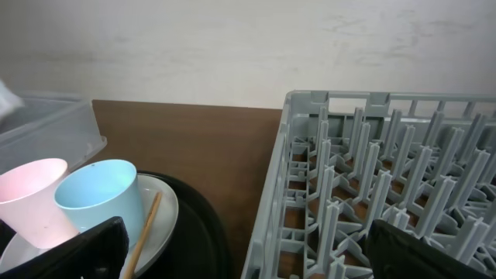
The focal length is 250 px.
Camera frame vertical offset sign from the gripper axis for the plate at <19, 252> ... down
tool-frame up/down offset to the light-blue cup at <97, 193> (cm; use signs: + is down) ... 10
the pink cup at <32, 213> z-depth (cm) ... 25
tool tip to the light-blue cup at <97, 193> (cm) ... 25
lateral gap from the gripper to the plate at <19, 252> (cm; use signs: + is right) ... -25
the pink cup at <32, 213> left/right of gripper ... left
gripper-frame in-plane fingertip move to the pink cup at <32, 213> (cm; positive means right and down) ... -21, 10
